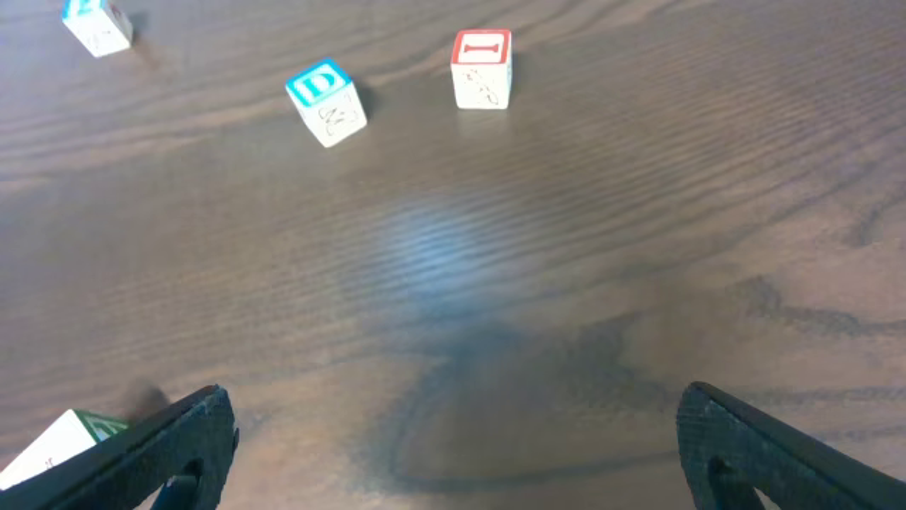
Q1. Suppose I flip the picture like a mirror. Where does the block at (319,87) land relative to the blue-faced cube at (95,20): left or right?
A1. left

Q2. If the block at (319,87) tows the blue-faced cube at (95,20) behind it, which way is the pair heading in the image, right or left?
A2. right

